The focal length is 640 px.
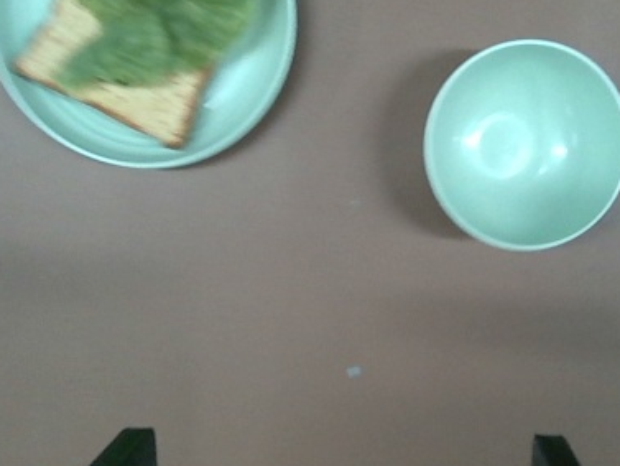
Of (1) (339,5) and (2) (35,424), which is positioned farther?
(2) (35,424)

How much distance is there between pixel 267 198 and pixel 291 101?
71 millimetres

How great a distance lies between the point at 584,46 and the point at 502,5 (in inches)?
2.63

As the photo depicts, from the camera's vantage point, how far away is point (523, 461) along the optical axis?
1.552ft

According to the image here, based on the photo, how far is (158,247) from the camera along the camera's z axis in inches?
18.46

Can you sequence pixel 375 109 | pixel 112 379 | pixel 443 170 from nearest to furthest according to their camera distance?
1. pixel 443 170
2. pixel 375 109
3. pixel 112 379

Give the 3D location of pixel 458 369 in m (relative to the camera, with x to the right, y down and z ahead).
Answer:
(0.111, 0.102, 0.468)

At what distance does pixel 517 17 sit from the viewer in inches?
17.19

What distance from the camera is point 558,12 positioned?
435 mm

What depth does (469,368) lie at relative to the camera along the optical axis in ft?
1.534

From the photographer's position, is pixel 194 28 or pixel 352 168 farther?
pixel 352 168

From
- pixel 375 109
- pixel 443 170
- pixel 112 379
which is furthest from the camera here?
pixel 112 379

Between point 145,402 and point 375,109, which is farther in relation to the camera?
point 145,402

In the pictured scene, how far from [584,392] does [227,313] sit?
0.275 m

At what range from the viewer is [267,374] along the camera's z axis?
1.560ft

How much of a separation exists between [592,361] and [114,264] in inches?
14.17

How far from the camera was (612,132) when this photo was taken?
40.2 centimetres

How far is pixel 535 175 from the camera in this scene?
0.435 metres

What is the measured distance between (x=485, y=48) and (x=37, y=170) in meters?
0.327

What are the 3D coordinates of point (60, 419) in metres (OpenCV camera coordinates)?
(-0.180, 0.135, 0.486)

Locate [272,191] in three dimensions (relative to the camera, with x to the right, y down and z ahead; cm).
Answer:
(-2.6, -2.9, 46.0)

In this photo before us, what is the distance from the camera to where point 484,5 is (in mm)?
437

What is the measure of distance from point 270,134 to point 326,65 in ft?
0.205
